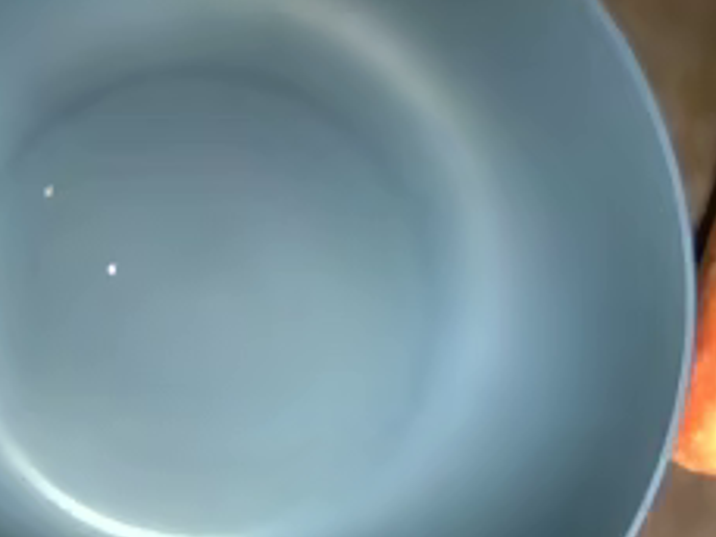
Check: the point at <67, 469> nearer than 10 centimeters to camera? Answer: no
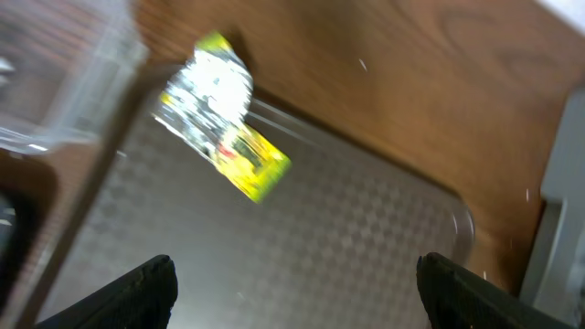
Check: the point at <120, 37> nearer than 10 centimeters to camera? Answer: no
